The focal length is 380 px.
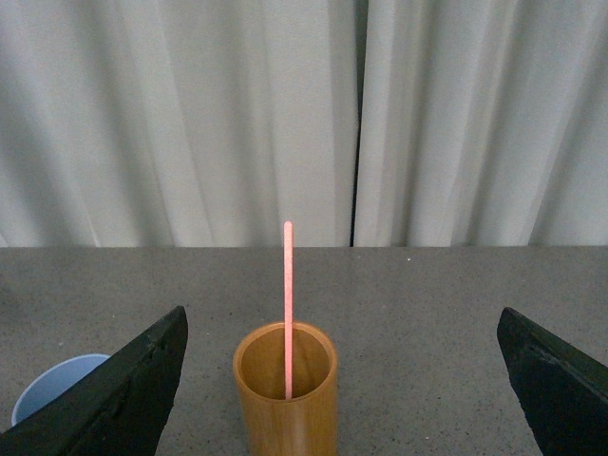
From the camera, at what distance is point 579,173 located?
60.8 centimetres

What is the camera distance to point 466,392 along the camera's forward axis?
0.40 metres

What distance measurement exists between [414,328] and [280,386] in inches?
8.77

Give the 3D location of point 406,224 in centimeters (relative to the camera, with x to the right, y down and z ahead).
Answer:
(18.2, -1.5, 67.7)

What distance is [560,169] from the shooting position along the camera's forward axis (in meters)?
0.61

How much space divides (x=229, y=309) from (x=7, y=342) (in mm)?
288

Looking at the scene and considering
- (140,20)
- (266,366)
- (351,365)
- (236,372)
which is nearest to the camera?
(236,372)

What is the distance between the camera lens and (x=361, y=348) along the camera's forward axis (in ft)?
1.52

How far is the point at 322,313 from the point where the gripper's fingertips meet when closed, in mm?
430

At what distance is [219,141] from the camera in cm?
57.8

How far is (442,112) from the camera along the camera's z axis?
21.95 inches

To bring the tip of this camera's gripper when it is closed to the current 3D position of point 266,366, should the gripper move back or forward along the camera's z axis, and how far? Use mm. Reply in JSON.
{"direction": "forward", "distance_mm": 225}

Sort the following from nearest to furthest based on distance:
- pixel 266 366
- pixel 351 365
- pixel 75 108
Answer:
pixel 266 366 → pixel 351 365 → pixel 75 108

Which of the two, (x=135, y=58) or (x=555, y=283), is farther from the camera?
(x=555, y=283)

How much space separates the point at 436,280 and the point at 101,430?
570 millimetres

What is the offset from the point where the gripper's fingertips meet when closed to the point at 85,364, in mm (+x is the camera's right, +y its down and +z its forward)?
(-196, 91, 223)

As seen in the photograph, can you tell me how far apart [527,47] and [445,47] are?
117 mm

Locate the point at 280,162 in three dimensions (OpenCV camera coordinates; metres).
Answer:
(-0.037, -0.109, 0.591)

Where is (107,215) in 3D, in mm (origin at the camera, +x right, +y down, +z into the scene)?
(-344, -31, 659)

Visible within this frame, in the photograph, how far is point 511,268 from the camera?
1.980 feet

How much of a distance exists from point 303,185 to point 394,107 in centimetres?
18.0

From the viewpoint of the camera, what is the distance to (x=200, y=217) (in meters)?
0.65

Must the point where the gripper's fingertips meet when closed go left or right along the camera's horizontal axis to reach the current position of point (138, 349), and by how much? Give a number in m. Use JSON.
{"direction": "left", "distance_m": 0.043}

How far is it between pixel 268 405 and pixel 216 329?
0.852 feet

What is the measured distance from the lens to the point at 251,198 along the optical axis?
650mm

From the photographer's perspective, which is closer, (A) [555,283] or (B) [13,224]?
(A) [555,283]

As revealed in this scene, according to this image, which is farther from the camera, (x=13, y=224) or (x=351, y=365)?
(x=13, y=224)
